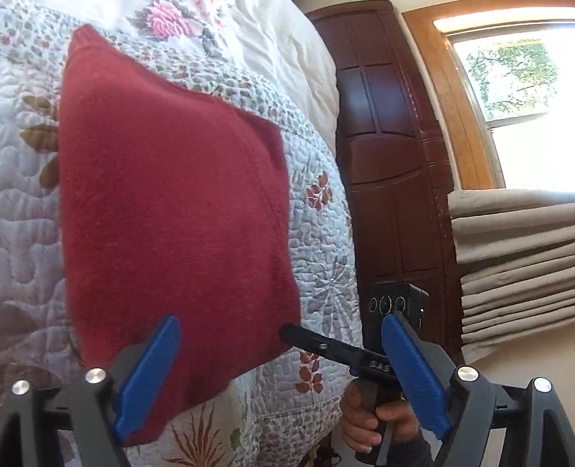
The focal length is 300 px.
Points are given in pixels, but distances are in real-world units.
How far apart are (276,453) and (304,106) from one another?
861mm

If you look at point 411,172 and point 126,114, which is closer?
point 126,114

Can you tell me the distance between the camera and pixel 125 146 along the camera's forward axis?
0.491 feet

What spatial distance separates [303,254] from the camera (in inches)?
19.07

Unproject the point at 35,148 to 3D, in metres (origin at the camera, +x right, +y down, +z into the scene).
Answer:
(-0.157, -0.054, 0.128)

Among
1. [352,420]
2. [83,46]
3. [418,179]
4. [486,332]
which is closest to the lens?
[83,46]

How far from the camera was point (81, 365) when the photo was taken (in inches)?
5.28

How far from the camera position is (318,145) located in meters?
0.526

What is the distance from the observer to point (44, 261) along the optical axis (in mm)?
126

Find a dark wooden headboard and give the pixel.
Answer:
(391,177)

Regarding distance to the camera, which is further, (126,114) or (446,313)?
(446,313)

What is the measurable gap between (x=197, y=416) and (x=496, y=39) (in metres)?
1.655

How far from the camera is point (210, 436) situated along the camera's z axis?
0.226 m

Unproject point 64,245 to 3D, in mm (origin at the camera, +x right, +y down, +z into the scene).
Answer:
(-123, 6, 129)

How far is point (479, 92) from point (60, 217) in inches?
54.14

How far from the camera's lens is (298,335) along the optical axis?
0.823 feet

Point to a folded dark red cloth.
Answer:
(166, 220)

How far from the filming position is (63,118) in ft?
0.432

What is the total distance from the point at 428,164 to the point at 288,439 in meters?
0.912
